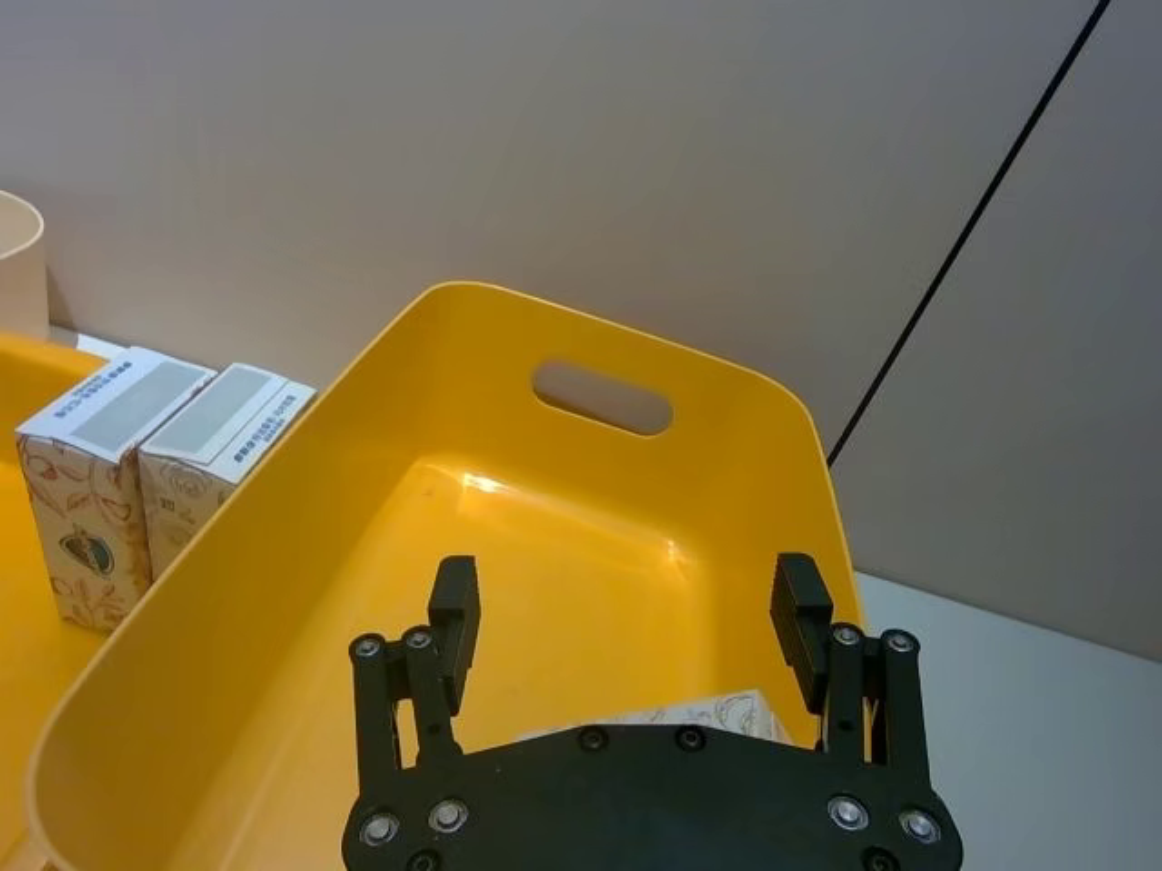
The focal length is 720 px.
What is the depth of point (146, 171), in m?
0.38
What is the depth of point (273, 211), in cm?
38.2
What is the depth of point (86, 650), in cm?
27.7
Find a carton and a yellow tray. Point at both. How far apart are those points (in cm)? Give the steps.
Carton: at (78, 443), depth ≈ 22.9 cm
Yellow tray: at (200, 748), depth ≈ 22.6 cm
Offset across the image ≈ 10.6 cm
Depth offset = 22.9 - 22.6 = 0.3 cm
Distance = √(offset across the image² + depth offset²) = √(10.6² + 0.3²) = 10.6 cm
